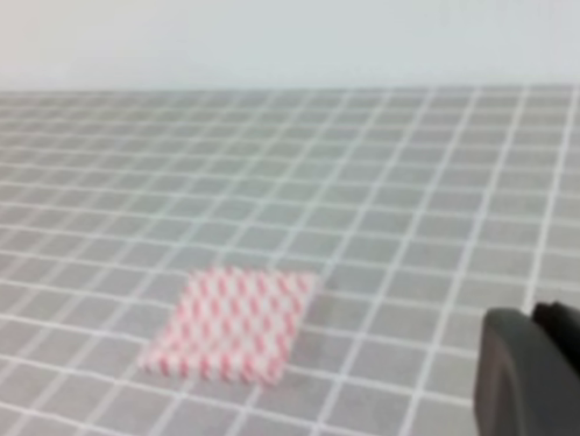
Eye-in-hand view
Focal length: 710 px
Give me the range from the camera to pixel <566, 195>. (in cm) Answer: Approximately 57.1 cm
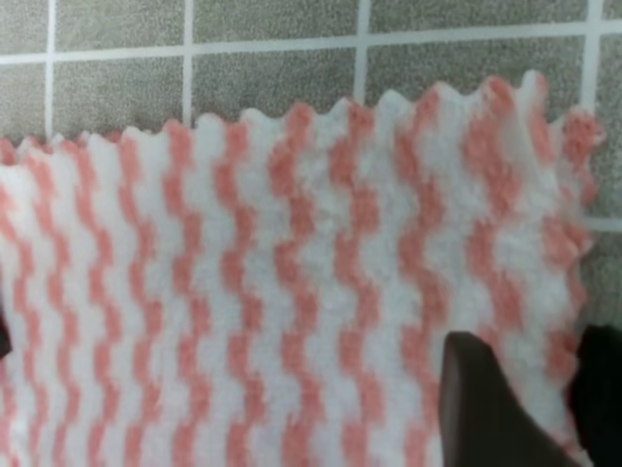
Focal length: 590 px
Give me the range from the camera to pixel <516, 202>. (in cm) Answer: Approximately 12.6 cm
